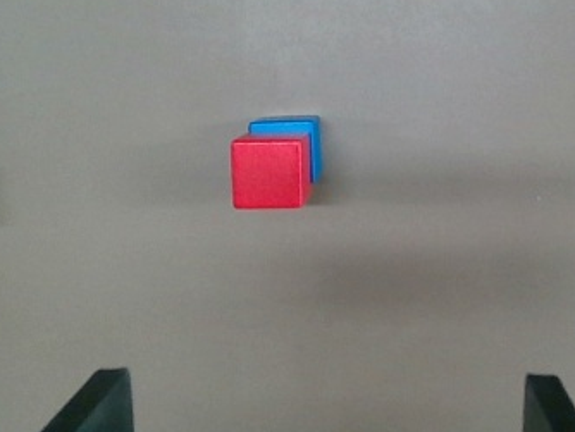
Input: Would you mind estimating how wide the red block is?
Output: 53 mm
Input: How far from the camera would you say the red block is?
Output: 460 mm
